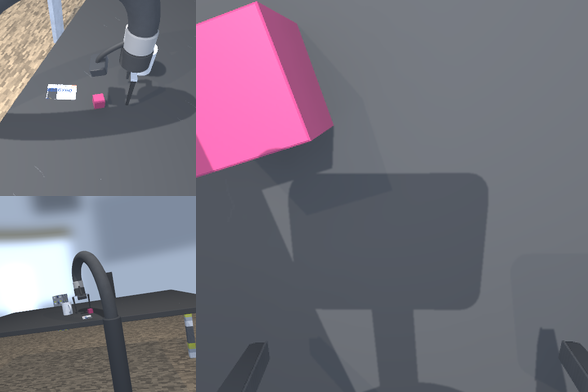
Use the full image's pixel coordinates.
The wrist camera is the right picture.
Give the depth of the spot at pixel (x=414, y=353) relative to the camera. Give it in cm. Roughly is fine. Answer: 13 centimeters
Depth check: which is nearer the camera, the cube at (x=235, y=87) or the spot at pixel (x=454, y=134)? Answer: The cube at (x=235, y=87)
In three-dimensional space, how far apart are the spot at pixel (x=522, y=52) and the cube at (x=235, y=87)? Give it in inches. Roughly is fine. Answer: 3 inches
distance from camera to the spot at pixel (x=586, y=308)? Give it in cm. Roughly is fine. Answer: 12 centimeters
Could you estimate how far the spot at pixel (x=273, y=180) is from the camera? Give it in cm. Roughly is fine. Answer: 11 centimeters
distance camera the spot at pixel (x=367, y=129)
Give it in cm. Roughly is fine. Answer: 11 centimeters
